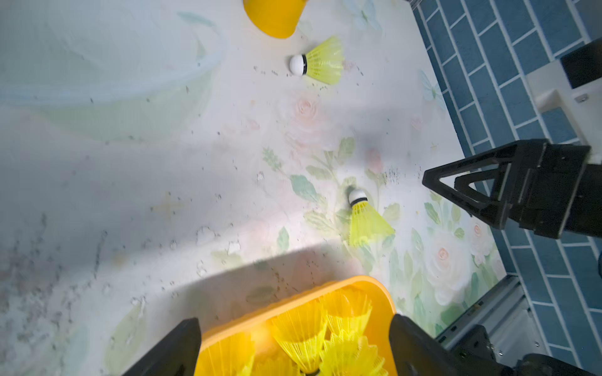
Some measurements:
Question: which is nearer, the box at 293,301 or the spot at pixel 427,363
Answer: the spot at pixel 427,363

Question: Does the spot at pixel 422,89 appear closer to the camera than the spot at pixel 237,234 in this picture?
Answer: no

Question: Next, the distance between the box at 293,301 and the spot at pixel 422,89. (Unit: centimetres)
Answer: 54.9 cm

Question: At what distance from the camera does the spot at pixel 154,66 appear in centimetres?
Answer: 24.9 cm

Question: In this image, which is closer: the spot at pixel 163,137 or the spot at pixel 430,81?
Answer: the spot at pixel 163,137

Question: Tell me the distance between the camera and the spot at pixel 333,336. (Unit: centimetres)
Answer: 22.5 cm

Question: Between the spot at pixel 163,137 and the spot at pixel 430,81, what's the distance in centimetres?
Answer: 60.7 cm

